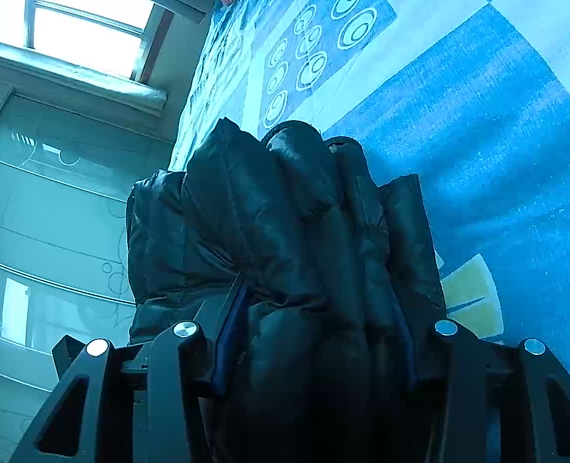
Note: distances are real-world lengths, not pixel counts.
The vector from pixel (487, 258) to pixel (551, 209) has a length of 1.1 inches.
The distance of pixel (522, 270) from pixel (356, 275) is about 2.1 inches.
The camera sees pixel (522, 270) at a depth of 2.8 inches.
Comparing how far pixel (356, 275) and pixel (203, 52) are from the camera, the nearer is pixel (356, 275).
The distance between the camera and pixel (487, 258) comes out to 3.3 inches.
